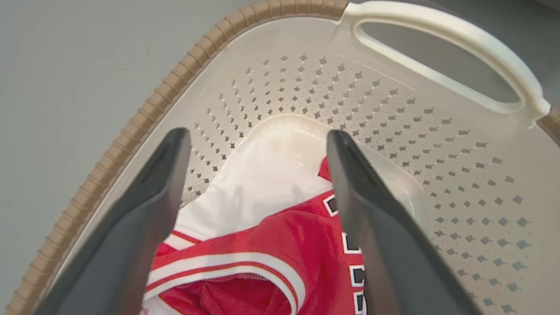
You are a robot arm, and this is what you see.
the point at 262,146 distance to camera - 30.9 centimetres.
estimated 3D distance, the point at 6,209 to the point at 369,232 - 35.6 centimetres.
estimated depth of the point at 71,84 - 32.5 centimetres.
